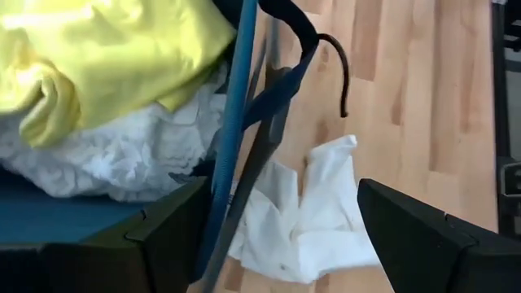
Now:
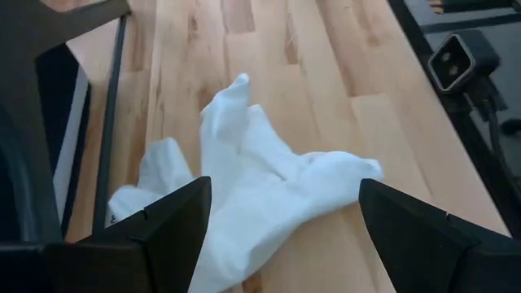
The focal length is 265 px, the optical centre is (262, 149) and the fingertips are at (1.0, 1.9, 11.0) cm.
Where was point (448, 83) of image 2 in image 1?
[511, 192]
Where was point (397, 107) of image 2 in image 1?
[462, 190]
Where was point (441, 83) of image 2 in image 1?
[505, 189]
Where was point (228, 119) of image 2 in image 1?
[333, 170]
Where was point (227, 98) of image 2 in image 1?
[337, 154]
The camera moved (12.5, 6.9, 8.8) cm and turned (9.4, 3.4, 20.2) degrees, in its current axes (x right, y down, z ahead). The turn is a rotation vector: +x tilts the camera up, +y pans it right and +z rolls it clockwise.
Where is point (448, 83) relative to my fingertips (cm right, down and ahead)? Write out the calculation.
Same point in image 1: (511, 192)
Lens distortion: small
With the camera's turn undone = (511, 192) rotated by (-9.4, -3.4, -20.2) degrees = (493, 150)
Parallax in y = 150 − 83 = 67 px
Pixels from centre = 150 − 149 = 1 px
Depth = (focal length × move down − pixels from centre × move ahead) / parallax = (265 × 6.9 − 1 × 8.8) / 67 = (1828.5 − 8.8) / 67 = 1819.7 / 67 = 27.2 cm
Right of the camera ≈ 19.5 cm
Down from the camera ≈ -6.8 cm
Offset = (right, down, depth) − fingertips = (19.5, -6.8, 27.2) − (1.0, 1.9, 11.0) = (18.5, -8.7, 16.2) cm
If I closed now, would that point be between the fingertips? no
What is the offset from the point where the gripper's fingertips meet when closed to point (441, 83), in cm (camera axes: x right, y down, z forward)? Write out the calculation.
Same point in image 1: (505, 189)
Lens distortion: small
With the camera's turn undone = (505, 189) rotated by (-9.4, -3.4, -20.2) degrees = (487, 149)
Parallax in y = 149 − 83 = 66 px
Pixels from centre = 149 − 149 = 0 px
Depth = (focal length × move down − pixels from centre × move ahead) / parallax = (265 × 6.9 − 0 × 8.8) / 66 = (1828.5 − 0) / 66 = 1828.5 / 66 = 27.7 cm
Right of the camera ≈ 19.0 cm
Down from the camera ≈ -7.0 cm
Offset = (right, down, depth) − fingertips = (19.0, -7.0, 27.7) − (1.0, 1.9, 11.0) = (18.0, -8.9, 16.7) cm
If I closed now, would that point be between the fingertips? no
